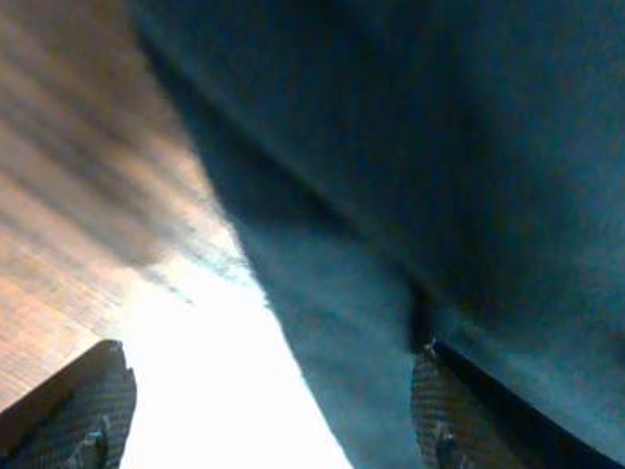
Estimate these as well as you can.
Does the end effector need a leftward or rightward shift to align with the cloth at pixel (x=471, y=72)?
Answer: Right
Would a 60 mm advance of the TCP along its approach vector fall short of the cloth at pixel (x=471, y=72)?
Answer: No
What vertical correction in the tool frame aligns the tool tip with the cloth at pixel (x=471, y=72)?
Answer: Up by 48 mm
